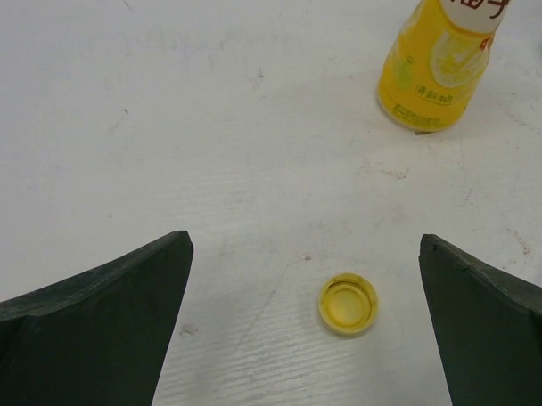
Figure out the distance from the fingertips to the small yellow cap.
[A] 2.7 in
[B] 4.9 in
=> [A] 2.7 in
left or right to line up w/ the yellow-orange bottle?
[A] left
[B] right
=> [B] right
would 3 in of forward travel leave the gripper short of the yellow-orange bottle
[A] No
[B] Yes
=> [B] Yes
